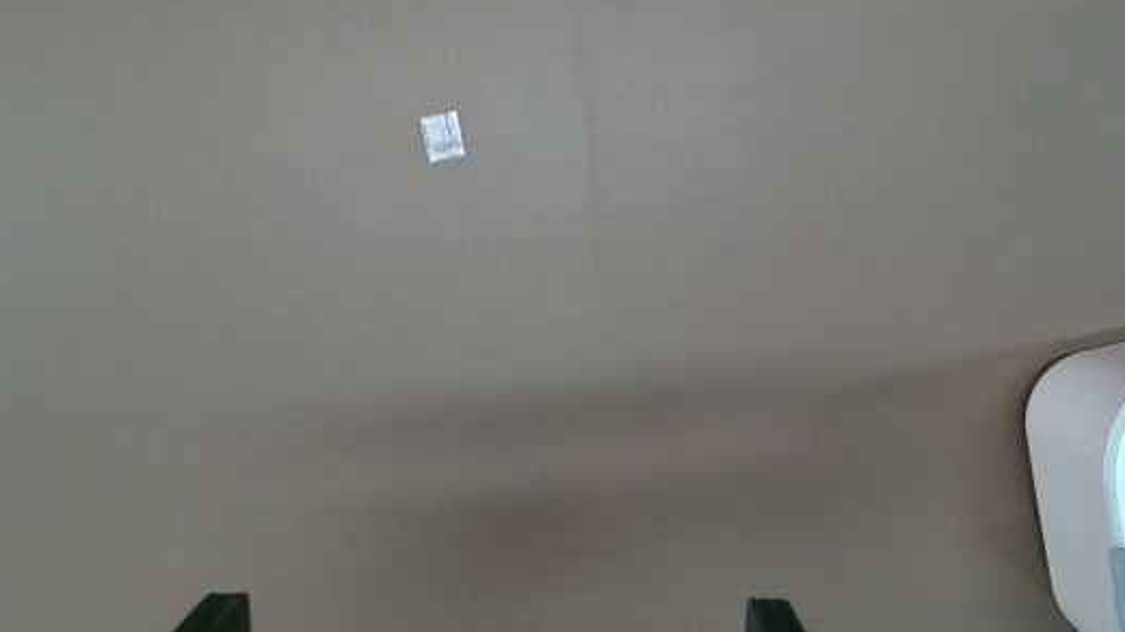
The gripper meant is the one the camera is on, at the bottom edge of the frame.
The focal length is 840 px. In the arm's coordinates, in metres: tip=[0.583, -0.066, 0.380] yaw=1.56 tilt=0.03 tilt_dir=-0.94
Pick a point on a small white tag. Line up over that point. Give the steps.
Small white tag: pixel (440, 139)
Going straight down, the gripper lands at: (554, 332)
Offset right in the image ≈ -0.069 m
Offset up in the image ≈ 0.123 m
Image right, in the arm's axes = (cos(yaw), sin(yaw)) = (cos(1.56), sin(1.56)) = (0.011, 1.000)
Image up, in the arm's axes = (-sin(yaw), cos(yaw)) = (-1.000, 0.011)
Move = offset right * image right + offset up * image up = -0.069 * (0.011, 1.000) + 0.123 * (-1.000, 0.011) = (-0.124, -0.068) m
Target = tip + move = (0.583, -0.066) + (-0.124, -0.068) = (0.459, -0.134) m
Length of the move = sqrt((-0.124)^2 + (-0.068)^2) = 0.141 m
Lined up already (within 0.02 m)? 0.141 >= 0.02, so no
